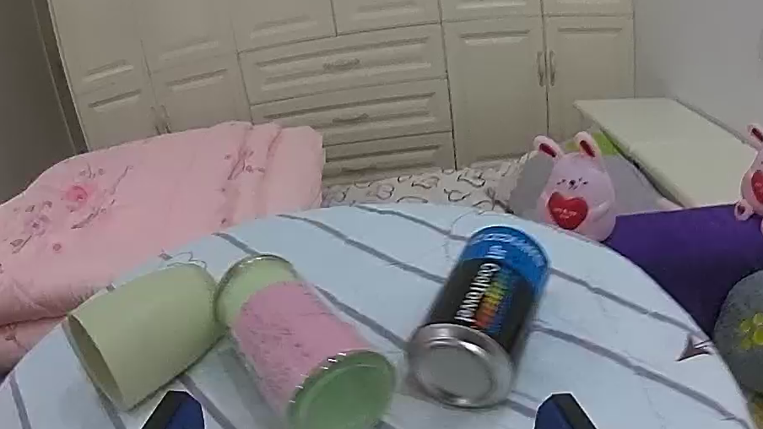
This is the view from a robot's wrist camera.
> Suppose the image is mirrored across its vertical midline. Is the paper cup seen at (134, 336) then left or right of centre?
Right.
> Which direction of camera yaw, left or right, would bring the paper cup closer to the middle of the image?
Left.
